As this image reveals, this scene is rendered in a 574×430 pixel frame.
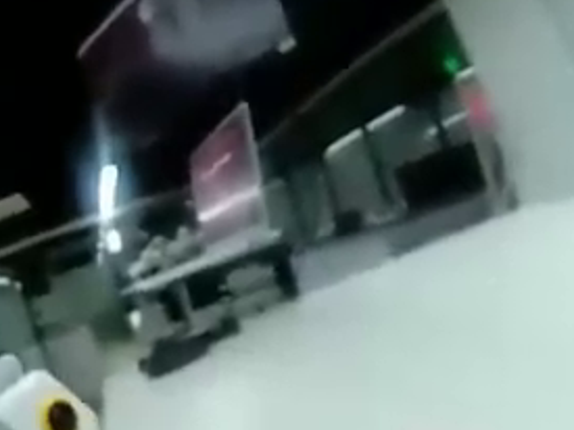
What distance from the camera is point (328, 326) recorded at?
574mm

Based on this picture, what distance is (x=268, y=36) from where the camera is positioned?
28.36 inches

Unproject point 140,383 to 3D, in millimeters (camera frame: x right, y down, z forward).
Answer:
(-212, 233, 575)

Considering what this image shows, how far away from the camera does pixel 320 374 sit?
389 mm

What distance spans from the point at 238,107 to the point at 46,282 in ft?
12.188

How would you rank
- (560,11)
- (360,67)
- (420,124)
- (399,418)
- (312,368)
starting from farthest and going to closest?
1. (360,67)
2. (420,124)
3. (560,11)
4. (312,368)
5. (399,418)

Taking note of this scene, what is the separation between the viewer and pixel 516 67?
239.8 cm

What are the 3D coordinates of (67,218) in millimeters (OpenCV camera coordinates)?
(-2171, -38, 4022)

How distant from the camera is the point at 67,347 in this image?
3.302m

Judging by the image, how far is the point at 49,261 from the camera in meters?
3.792

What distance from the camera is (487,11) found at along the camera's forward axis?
2461 mm

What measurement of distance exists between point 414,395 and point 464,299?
0.766 feet

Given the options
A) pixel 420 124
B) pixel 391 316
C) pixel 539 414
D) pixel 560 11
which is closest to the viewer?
pixel 539 414

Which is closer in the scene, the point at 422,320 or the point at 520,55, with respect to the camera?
the point at 422,320

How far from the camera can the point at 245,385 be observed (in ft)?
1.414

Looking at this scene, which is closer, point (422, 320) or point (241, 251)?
point (422, 320)

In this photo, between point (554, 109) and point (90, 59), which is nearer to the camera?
point (90, 59)

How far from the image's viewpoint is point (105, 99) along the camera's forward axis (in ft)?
3.172

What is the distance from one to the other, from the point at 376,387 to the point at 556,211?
83.6 cm

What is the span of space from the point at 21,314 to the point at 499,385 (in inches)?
166.49

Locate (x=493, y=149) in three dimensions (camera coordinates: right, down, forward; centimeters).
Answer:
(133.8, -47.1, 267.0)

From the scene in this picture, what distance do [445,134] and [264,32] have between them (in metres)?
3.168

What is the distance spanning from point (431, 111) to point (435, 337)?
140.77 inches
